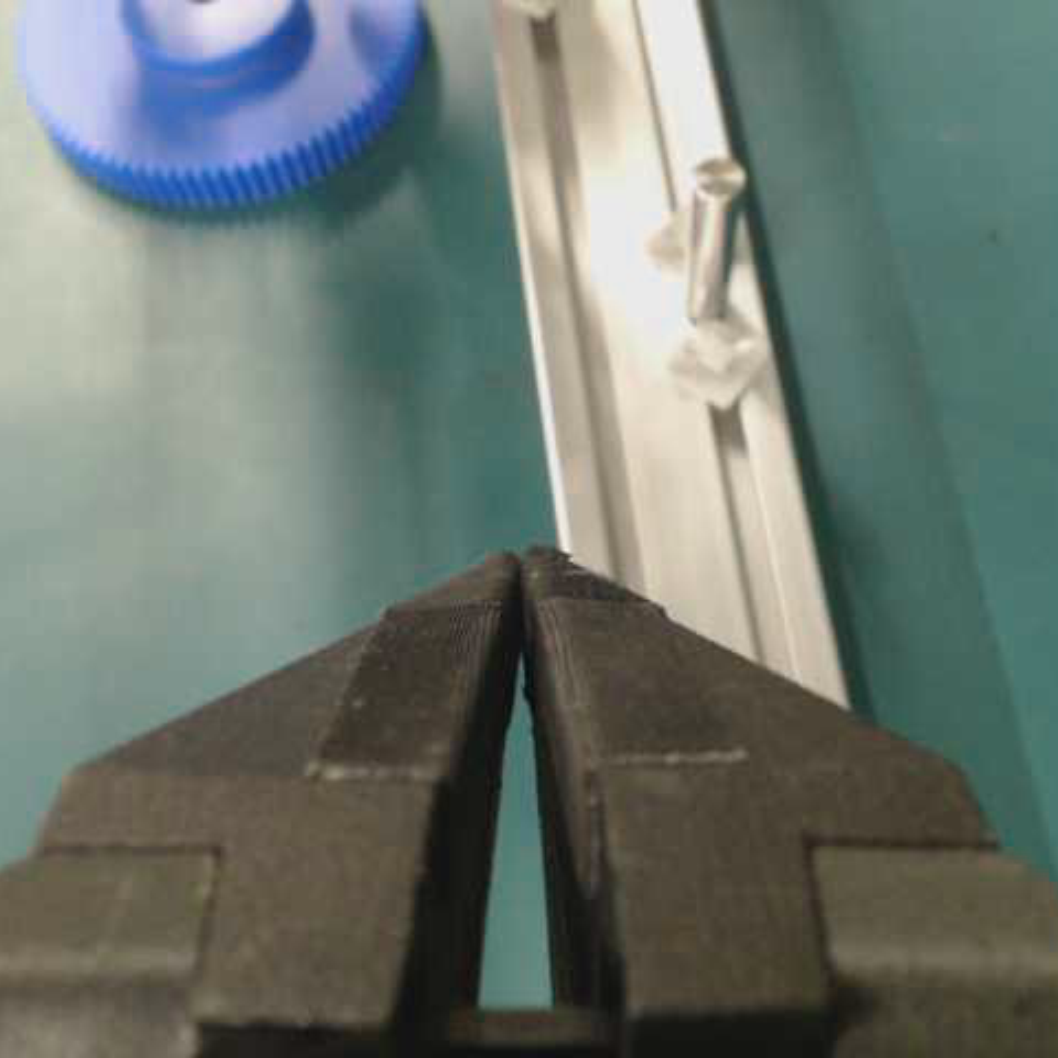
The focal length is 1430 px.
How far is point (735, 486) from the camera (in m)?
0.36
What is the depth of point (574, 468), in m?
0.36
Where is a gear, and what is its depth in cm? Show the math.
Position in the image: (214, 89)
Endpoints: (31, 105), (400, 105)
Apparent span = 400 − 31 = 369 px
True span ≈ 10.8 cm
Depth = focal length × true span / apparent span = 1430 × 10.8 / 369 = 41.9 cm
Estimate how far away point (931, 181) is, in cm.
40.6
